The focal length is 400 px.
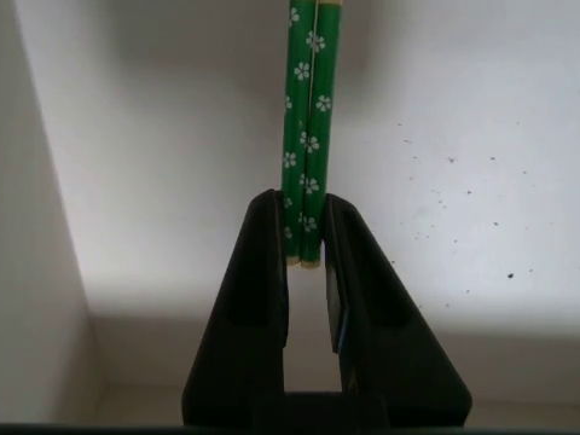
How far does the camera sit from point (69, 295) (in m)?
0.182

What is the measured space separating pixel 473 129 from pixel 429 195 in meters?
0.030

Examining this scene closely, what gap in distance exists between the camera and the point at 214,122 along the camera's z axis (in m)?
0.151

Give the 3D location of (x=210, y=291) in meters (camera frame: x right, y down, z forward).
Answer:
(-0.040, 0.037, 0.197)

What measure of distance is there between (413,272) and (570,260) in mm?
69

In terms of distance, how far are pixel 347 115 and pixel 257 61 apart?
38 millimetres

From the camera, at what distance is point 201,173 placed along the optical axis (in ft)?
0.530

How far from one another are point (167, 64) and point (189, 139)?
28mm

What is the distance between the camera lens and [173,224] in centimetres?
17.5

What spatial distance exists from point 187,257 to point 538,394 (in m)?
0.221

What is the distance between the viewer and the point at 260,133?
15.4 centimetres

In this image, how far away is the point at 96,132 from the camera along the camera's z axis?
152 millimetres

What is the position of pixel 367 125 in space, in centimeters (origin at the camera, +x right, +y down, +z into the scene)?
(2.9, -3.4, 14.8)

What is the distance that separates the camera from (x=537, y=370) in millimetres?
227

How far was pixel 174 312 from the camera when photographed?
0.670ft

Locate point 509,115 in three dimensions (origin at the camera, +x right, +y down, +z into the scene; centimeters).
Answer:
(7.8, -3.6, 14.3)

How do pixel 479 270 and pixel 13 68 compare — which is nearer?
pixel 13 68

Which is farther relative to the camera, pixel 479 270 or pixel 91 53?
pixel 479 270

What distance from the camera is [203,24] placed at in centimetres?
13.4
